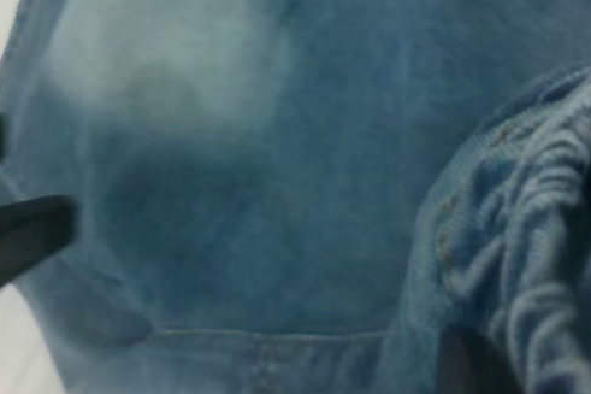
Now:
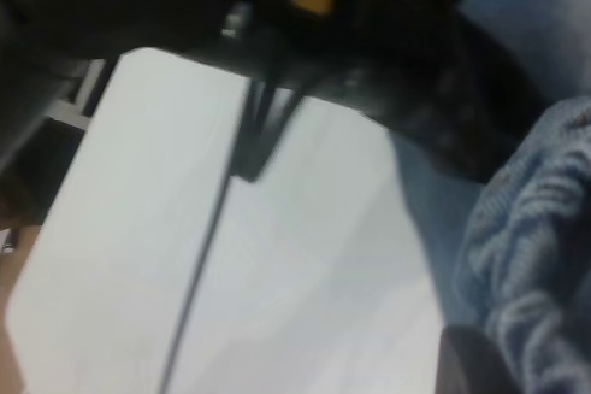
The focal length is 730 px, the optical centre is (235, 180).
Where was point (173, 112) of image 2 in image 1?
out of view
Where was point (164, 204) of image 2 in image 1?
out of view
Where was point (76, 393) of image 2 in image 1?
out of view
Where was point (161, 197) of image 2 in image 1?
out of view
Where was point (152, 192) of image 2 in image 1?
out of view
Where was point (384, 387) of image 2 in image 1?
out of view
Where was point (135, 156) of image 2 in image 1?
out of view
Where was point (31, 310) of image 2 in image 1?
out of view
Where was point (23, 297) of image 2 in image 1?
out of view
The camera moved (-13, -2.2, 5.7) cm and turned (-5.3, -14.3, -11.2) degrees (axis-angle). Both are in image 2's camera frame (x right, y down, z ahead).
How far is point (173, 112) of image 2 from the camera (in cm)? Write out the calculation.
In image 1: out of view, so can't triangulate
Depth ~ 70.8 cm
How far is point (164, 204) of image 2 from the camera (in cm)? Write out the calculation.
In image 1: out of view, so can't triangulate
Depth ~ 67.4 cm
